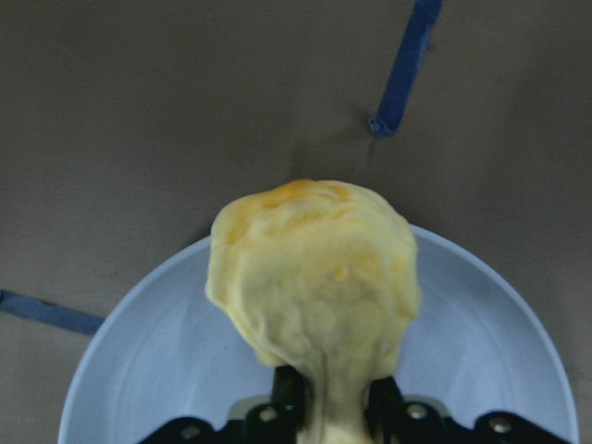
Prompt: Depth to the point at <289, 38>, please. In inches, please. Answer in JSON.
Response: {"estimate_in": 6.6}

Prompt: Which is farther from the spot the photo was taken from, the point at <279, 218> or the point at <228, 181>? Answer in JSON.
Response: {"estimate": "point at <228, 181>"}

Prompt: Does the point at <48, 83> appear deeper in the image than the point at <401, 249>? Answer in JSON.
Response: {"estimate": true}

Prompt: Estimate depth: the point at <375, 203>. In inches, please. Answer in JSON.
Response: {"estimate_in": 5.2}

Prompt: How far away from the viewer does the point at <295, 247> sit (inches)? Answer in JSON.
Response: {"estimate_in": 4.9}

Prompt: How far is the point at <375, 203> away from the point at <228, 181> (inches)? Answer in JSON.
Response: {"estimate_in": 2.8}

